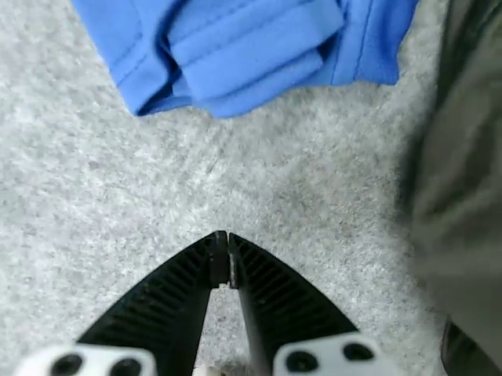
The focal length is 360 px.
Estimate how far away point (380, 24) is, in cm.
11.1
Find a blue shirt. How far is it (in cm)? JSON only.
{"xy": [222, 56], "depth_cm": 8.7}
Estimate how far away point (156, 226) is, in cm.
16.0
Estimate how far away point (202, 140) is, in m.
0.14
